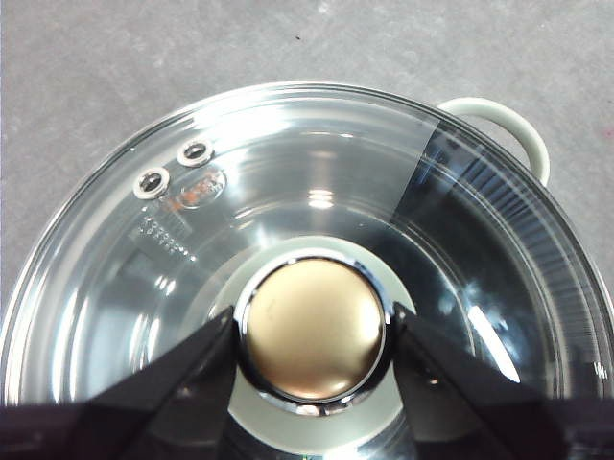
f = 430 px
Q1. Depth to the lid seen at (x=317, y=163), please. Reply in plain English.
A1. Depth: 8.0 in.

Q2. which one closer to camera, the point at (x=181, y=404) or the point at (x=248, y=39)? Reply in plain English.
A2. Looks like the point at (x=181, y=404).

Q3. What's the distance from my viewpoint to the point at (x=192, y=438)? Reply in plain English.
A3. The camera is 3.5 in from the point at (x=192, y=438).

Q4. Say the depth of the point at (x=86, y=183). Reply in plain English.
A4. 6.9 in or so.

Q5. As seen in the photo, which lies farther from the camera: the point at (x=361, y=103) or the point at (x=235, y=364)? Reply in plain English.
A5. I'd go with the point at (x=361, y=103).

Q6. Judge whether the point at (x=600, y=311) lies more than 3.6 in away from the camera. Answer yes or no.
A6. Yes

Q7. So how far is the point at (x=192, y=438) from the point at (x=600, y=311)? Reply in plain English.
A7. They're about 6.4 in apart.

